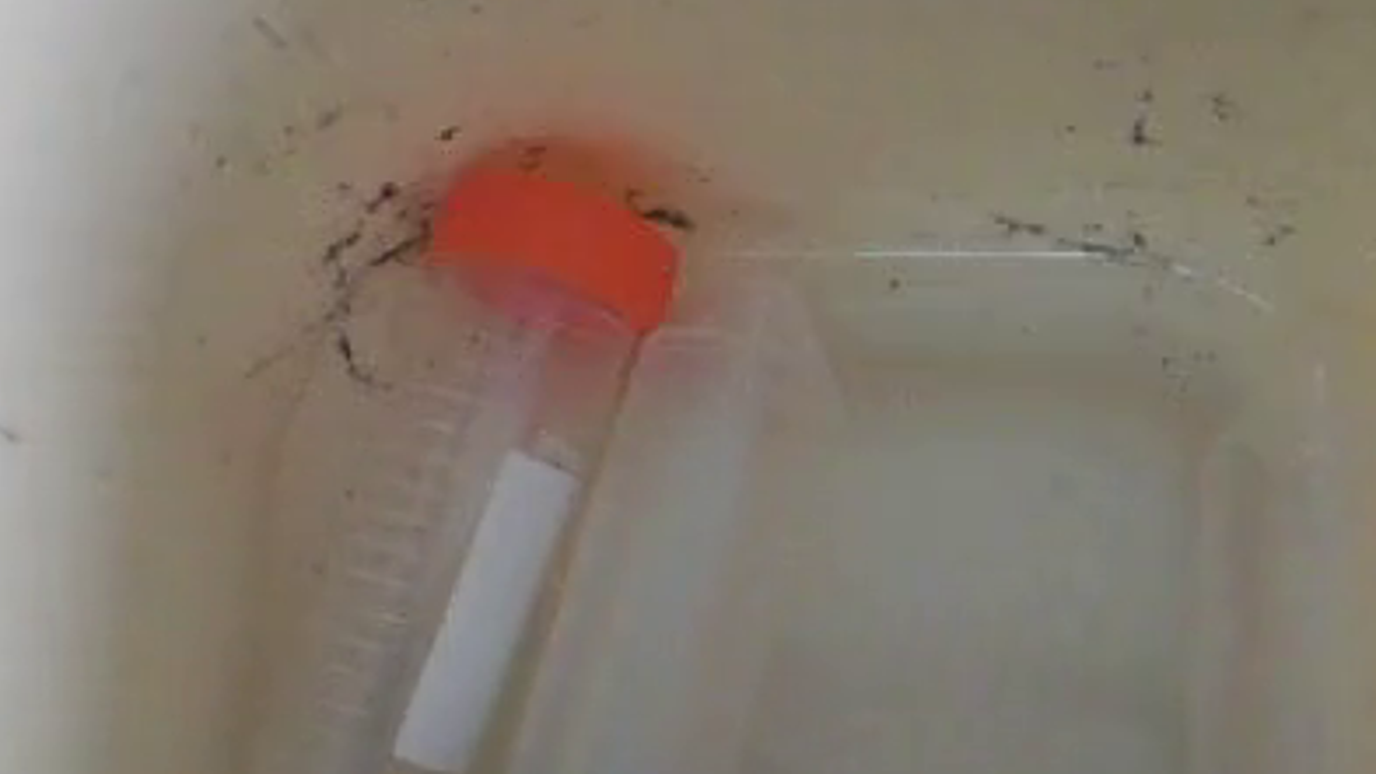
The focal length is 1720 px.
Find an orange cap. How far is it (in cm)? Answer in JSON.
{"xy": [509, 222], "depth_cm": 22.9}
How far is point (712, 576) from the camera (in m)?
0.25
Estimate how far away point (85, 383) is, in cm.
20.0
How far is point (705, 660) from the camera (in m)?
0.24
